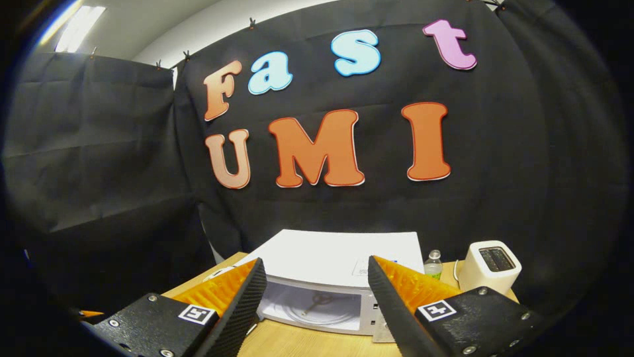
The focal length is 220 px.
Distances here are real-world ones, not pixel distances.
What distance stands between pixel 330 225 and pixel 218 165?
66.8 centimetres

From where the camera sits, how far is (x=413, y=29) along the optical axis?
566 mm

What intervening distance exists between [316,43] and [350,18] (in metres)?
0.20

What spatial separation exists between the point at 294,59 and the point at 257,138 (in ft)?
1.40

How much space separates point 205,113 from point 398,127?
0.98 meters

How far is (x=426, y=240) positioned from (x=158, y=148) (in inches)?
57.14

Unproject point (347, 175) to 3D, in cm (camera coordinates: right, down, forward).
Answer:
(11.1, -1.3, 77.2)

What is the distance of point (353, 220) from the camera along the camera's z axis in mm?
805

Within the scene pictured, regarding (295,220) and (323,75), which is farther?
(295,220)

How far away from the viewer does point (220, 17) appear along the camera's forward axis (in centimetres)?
82.7

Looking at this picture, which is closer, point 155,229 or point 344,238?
point 344,238

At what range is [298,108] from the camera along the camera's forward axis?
30.91 inches

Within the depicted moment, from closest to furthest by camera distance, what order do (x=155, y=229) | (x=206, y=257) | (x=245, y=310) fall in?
(x=245, y=310), (x=155, y=229), (x=206, y=257)

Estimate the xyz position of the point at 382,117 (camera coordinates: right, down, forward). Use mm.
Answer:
(230, -239, 686)

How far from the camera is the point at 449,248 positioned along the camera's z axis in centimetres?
69.1

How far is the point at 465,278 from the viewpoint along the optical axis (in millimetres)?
447

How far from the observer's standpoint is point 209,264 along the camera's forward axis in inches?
45.84

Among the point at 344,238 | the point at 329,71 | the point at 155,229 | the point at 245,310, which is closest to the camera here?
the point at 245,310

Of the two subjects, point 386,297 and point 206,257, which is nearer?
point 386,297

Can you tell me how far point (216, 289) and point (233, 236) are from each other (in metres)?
1.28

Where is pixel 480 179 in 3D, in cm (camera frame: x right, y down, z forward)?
(60.6, 1.7, 61.2)

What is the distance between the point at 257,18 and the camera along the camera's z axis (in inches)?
31.60

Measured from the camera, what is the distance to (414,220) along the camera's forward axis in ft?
2.37
